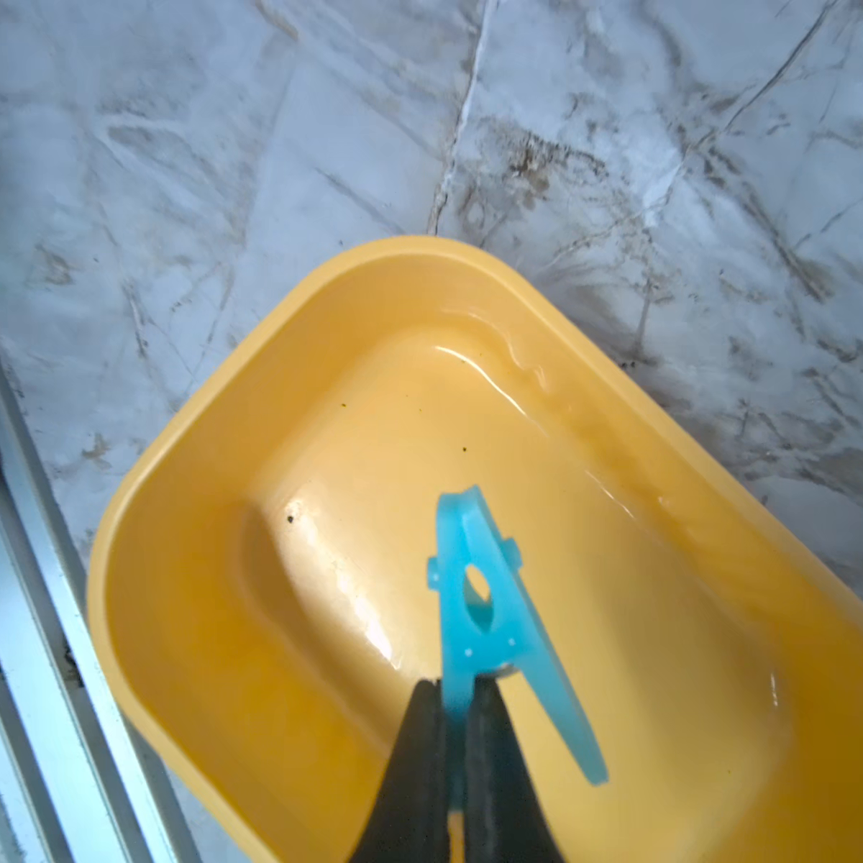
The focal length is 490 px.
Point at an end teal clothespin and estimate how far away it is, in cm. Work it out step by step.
Position in the image: (494, 636)
Endpoints: (443, 671), (544, 630)
Size in pixels = √((544 - 443)² + (671 - 630)²) = 109 px
Real size ≈ 2.0 cm
Depth = focal length × real size / size in pixels = 490 × 2.0 / 109 = 9.0 cm
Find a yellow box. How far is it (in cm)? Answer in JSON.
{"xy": [413, 382], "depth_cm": 20.5}
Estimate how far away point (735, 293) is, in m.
0.208
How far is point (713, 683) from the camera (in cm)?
19.4
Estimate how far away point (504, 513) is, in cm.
20.1
